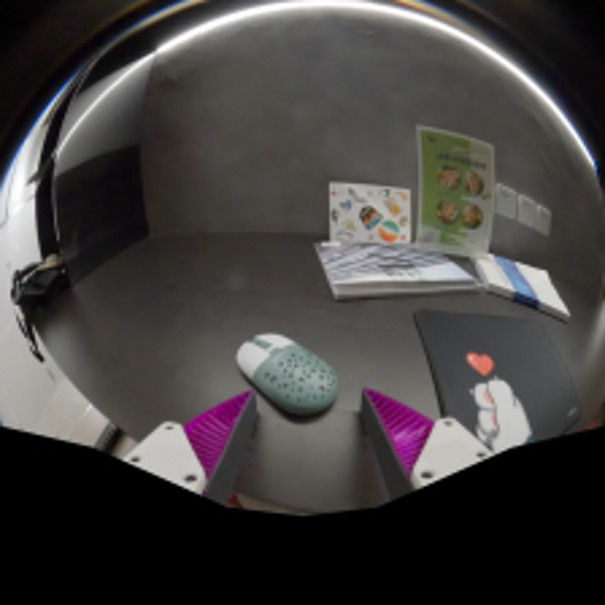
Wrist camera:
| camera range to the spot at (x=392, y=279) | 0.374 m |
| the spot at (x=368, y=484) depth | 0.126 m |
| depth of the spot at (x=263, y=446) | 0.159 m |
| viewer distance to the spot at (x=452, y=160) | 0.383 m |
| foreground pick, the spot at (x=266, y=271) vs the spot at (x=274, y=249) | The spot at (x=266, y=271) |
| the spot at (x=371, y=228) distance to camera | 0.543 m |
